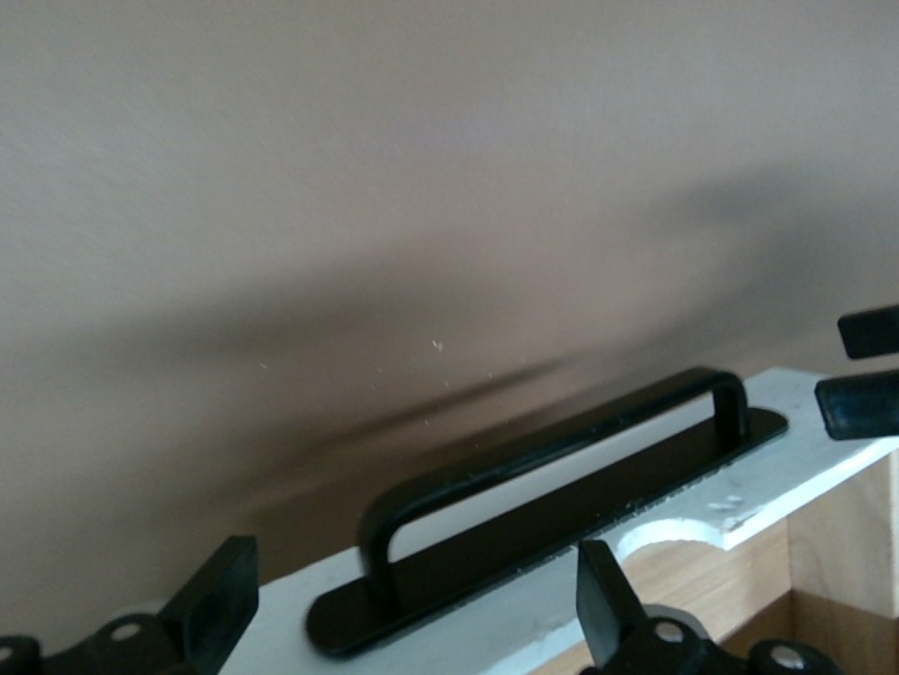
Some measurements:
[request] vertical distance from gripper axis to the handle at (562, 464) (gripper frame)? Answer skip if you can't see it.
[reply] up 0.7 centimeters
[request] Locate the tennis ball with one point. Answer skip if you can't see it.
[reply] skip
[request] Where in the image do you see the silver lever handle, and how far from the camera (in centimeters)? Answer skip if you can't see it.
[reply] skip
